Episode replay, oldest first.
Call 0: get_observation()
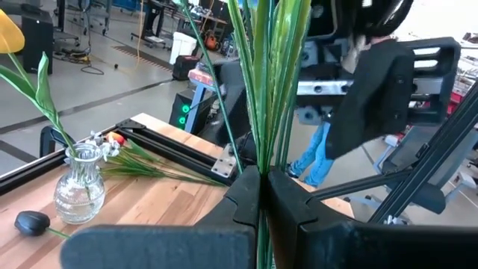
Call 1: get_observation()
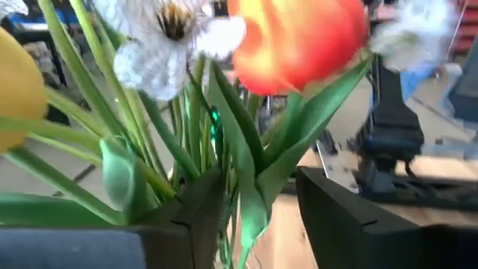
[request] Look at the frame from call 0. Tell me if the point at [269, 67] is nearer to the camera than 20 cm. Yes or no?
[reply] Yes.
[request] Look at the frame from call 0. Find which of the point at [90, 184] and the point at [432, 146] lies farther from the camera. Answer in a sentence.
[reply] Comparing how far the point at [90, 184] and the point at [432, 146] are from the camera, the farther is the point at [432, 146].
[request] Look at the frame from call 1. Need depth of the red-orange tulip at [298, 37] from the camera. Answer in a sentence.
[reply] The camera is separated from the red-orange tulip at [298, 37] by 7.1 cm.
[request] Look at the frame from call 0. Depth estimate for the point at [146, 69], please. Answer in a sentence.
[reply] The distance from the camera to the point at [146, 69] is 424.5 cm.
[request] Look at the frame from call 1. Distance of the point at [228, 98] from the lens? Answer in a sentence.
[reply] Measured from the camera, the point at [228, 98] is 9.4 cm away.
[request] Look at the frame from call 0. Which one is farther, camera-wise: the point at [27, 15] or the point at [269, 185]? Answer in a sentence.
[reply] Of the point at [27, 15] and the point at [269, 185], the more distant from the viewpoint is the point at [27, 15].
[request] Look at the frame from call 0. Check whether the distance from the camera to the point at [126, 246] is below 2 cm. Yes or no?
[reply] No.
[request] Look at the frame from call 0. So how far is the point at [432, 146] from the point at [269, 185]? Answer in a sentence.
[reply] A straight line from the point at [432, 146] to the point at [269, 185] would be 58.8 cm long.
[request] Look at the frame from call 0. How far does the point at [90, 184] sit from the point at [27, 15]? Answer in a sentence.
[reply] In the real scene, the point at [27, 15] and the point at [90, 184] are separated by 324.9 cm, point to point.
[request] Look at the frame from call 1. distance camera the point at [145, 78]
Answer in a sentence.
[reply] Looking through the camera, the point at [145, 78] is about 7.7 cm away.
